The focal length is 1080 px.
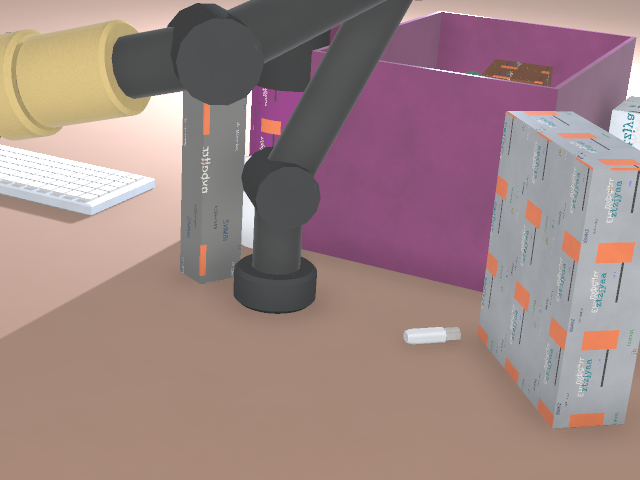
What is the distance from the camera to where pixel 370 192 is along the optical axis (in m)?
1.133

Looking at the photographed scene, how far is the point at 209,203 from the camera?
1056 mm

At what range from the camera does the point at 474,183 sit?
1078 mm

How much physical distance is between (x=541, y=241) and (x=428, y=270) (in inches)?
10.69

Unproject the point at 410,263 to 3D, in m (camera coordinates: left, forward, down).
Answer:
(-0.096, 1.137, 0.025)

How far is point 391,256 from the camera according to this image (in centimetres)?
114.5

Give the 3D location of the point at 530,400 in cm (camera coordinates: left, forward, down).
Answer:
(-17.5, 89.5, 13.3)

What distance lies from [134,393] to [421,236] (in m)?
0.382

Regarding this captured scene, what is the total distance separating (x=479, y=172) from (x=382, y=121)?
11.3 cm

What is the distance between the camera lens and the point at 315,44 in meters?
1.214

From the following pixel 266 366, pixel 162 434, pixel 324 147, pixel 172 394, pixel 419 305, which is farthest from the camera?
pixel 419 305

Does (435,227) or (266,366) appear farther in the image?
(435,227)

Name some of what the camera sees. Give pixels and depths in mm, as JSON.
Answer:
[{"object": "plug", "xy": [431, 335], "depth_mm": 982}]

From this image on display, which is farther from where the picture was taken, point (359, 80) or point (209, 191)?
point (209, 191)

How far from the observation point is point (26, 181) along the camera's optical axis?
129.9 cm

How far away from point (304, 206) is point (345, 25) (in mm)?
169

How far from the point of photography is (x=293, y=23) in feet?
2.666

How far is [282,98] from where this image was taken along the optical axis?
1227 millimetres
